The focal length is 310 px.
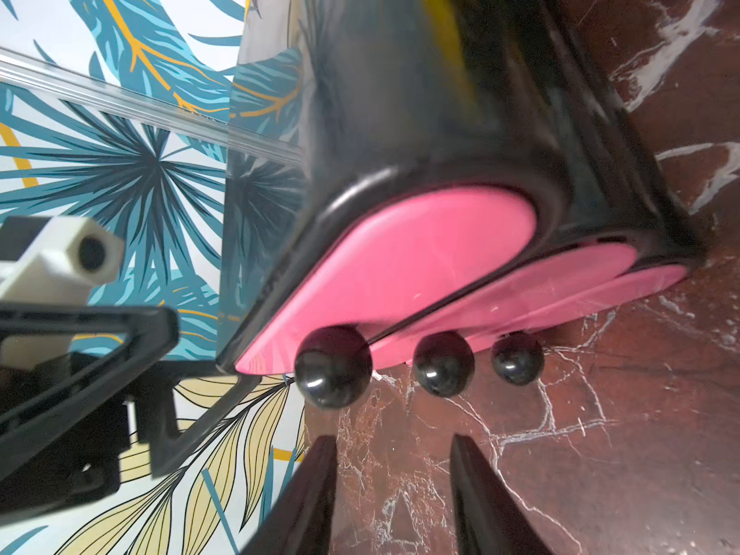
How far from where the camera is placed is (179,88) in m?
0.569

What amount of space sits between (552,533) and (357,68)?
0.254m

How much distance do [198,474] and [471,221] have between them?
63.8cm

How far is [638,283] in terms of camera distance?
0.127m

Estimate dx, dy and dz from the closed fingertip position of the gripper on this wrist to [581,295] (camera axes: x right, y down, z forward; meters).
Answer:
(0.082, -0.042, 0.030)

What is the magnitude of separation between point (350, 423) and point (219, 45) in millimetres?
561

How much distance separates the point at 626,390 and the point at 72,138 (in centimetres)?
78.2

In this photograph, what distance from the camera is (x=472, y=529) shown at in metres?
0.071

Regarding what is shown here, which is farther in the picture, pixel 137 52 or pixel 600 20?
pixel 137 52

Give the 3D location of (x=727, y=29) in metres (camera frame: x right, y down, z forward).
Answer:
(0.174, -0.112, 0.138)

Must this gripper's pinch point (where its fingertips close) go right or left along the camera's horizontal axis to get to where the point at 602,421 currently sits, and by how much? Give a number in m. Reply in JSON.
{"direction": "right", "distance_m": 0.126}

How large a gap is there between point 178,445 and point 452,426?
0.200 metres

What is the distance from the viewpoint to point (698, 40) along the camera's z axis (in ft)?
0.480

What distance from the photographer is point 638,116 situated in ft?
0.545

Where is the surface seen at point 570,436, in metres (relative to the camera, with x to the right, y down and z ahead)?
(0.124, 0.091, 0.184)

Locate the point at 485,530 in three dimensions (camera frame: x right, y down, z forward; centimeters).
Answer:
(2.4, 4.8, 6.3)

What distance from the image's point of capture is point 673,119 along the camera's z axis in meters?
0.153

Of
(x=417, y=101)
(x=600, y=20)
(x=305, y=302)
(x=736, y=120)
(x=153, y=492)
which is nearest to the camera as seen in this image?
(x=417, y=101)

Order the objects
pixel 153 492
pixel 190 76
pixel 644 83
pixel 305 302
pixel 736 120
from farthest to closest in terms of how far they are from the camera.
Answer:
pixel 190 76
pixel 153 492
pixel 644 83
pixel 736 120
pixel 305 302

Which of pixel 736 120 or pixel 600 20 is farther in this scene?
pixel 600 20

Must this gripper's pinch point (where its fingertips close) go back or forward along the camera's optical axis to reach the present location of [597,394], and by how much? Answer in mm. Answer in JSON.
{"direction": "forward", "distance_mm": 78}

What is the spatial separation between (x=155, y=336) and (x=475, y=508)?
12.1 cm

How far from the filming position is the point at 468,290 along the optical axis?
96 millimetres

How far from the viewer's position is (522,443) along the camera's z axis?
0.210 metres

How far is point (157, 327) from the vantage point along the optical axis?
0.411 feet

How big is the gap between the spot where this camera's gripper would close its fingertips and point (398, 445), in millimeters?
258

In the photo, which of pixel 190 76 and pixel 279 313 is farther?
pixel 190 76
